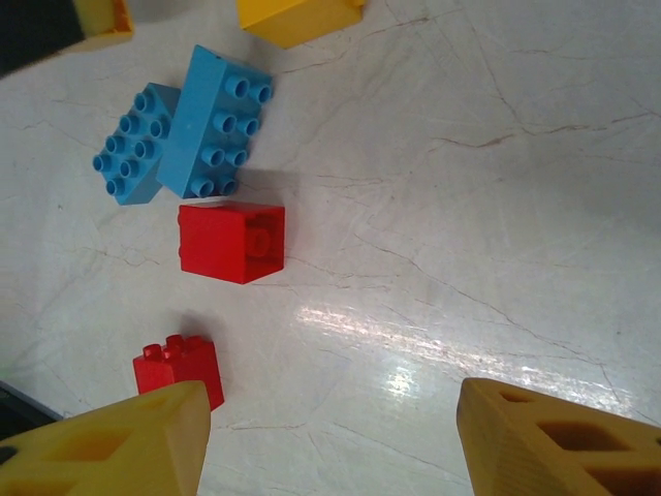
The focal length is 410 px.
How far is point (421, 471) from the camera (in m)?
0.187
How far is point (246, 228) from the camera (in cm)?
17.3
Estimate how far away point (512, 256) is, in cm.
15.3
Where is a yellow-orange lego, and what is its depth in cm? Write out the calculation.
Pixel: (287, 23)
Endpoints: (240, 24), (352, 24)
Apparent size = 352 - 240 = 112 px
Physical size ≈ 4.6 cm
Distance = focal length · physical size / apparent size = 410 · 4.6 / 112 = 16.8 cm
